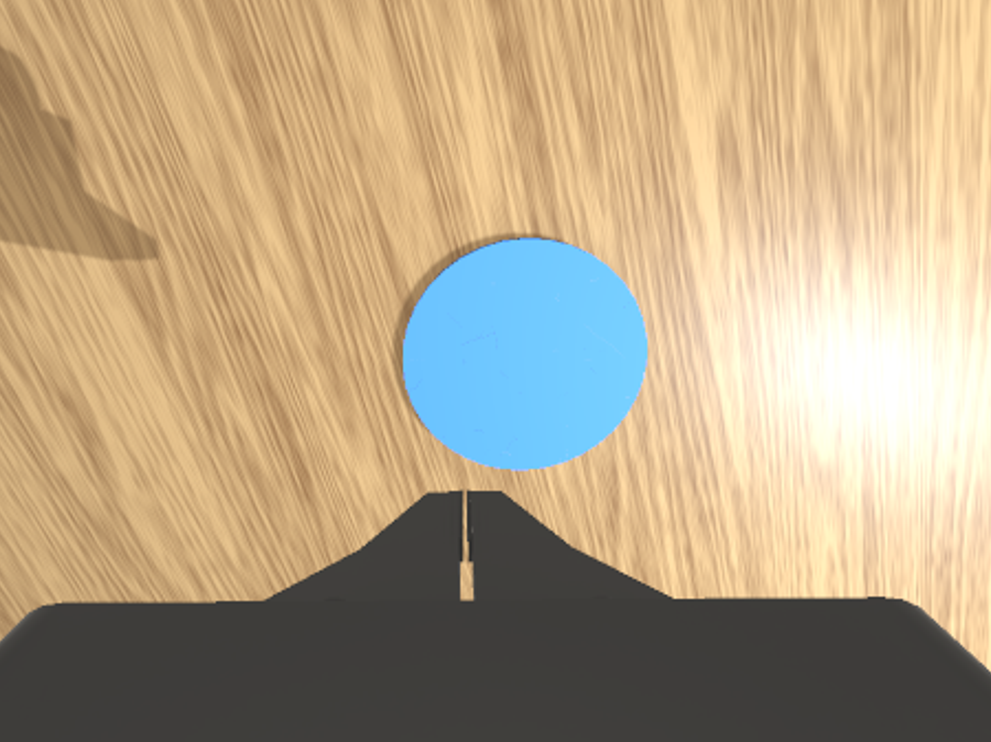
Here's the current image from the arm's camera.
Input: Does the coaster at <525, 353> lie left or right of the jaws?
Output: right
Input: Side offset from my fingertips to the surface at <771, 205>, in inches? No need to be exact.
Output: right 5in
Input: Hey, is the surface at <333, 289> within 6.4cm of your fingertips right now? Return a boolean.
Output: false
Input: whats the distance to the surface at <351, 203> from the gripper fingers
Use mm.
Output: 127mm
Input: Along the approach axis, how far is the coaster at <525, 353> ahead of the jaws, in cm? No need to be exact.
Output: 10cm
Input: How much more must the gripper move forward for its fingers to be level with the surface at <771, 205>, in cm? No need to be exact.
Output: 10cm
